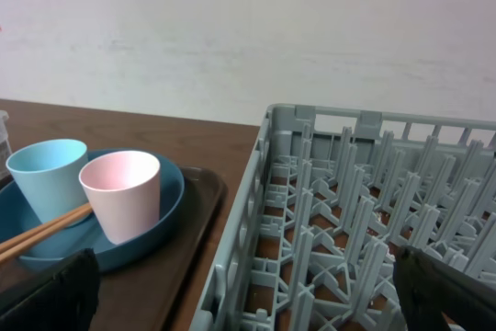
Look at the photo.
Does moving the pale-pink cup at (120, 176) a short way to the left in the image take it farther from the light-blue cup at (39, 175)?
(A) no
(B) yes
A

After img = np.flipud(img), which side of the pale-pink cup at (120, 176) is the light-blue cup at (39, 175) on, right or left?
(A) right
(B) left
B

